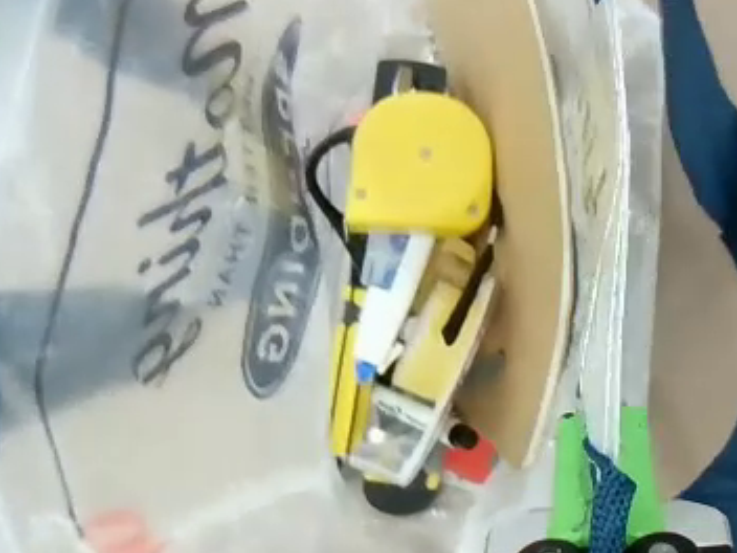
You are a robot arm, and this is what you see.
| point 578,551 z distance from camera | 4.1 inches. |
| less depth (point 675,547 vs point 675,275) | Point 675,547. |
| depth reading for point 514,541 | 4.6 inches. |
